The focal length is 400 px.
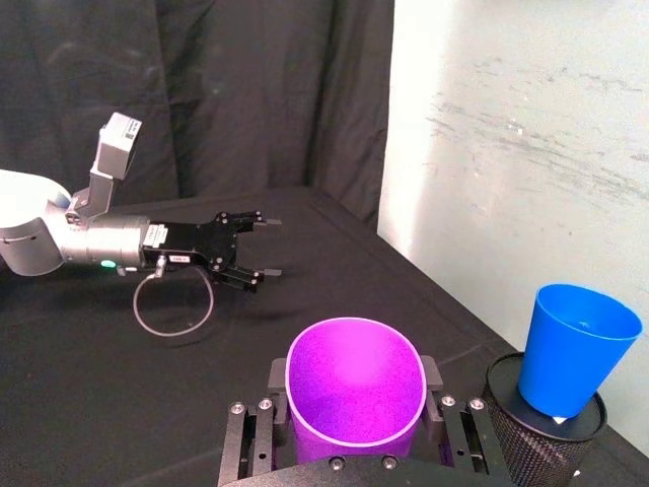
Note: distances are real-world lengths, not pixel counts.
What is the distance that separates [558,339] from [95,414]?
1.316 feet

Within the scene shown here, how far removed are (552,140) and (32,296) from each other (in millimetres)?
845

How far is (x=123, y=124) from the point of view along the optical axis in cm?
33.6

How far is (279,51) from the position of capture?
0.804 m

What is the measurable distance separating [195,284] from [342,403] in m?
0.441

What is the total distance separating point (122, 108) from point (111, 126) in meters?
0.465

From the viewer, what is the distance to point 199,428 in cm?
37.0

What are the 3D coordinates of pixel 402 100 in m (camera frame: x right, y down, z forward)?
(0.212, -0.388, 1.079)

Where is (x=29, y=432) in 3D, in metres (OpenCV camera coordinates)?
(-0.265, 0.170, 0.357)

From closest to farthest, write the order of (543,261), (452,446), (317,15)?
(452,446) < (543,261) < (317,15)

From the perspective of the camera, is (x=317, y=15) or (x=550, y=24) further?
(x=317, y=15)

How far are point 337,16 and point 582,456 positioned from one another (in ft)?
2.820

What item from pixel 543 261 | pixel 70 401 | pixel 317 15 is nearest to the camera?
pixel 70 401

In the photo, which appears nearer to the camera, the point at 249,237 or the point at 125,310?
the point at 125,310

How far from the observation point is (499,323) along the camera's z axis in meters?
0.875

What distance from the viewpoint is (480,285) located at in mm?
915

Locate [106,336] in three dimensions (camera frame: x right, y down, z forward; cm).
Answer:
(-25.7, 10.9, 47.0)

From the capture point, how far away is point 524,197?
2.511ft

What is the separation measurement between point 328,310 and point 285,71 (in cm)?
53.8

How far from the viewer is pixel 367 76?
903 millimetres

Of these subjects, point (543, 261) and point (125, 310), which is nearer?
point (125, 310)

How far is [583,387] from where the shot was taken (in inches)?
10.39

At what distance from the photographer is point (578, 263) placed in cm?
68.1
